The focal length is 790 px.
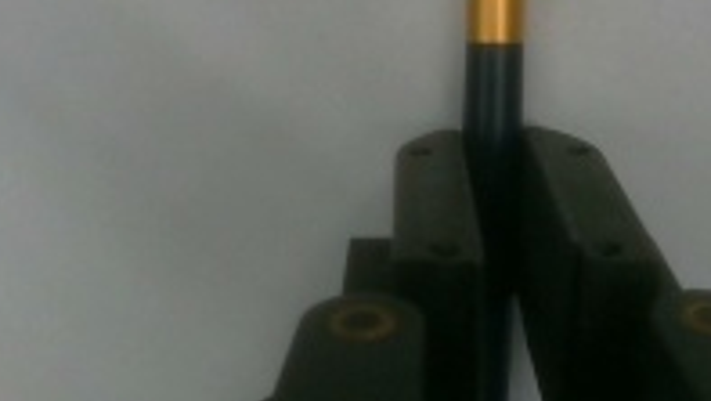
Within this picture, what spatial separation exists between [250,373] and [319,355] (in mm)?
65

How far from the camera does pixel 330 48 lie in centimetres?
11.1

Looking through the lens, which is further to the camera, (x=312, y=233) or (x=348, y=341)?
(x=312, y=233)

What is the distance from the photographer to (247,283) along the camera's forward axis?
12.3 cm

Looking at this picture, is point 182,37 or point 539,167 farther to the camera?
point 182,37

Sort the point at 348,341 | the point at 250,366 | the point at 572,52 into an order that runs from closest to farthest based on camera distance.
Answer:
the point at 348,341, the point at 572,52, the point at 250,366

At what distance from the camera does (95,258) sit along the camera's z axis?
125 mm

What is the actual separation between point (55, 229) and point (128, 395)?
0.03m

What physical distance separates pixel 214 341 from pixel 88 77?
4.4cm

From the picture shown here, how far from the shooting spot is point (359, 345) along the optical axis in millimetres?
66

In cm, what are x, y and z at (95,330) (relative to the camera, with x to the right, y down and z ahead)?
(-4.1, 2.0, 12.9)

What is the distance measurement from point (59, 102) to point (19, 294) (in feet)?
0.10

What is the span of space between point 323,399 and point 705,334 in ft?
0.10

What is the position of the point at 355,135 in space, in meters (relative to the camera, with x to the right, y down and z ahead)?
(0.000, -0.010, 0.114)

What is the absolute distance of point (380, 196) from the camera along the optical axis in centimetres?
11.5

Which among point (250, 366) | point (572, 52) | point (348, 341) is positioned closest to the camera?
point (348, 341)

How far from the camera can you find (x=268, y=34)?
0.366 ft

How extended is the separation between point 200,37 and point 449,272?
6.1 centimetres

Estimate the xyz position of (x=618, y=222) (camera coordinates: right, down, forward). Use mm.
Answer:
(25, 2, 73)

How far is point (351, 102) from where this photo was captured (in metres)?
0.11

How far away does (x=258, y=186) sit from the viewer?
0.12m

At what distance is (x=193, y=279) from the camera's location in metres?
0.12
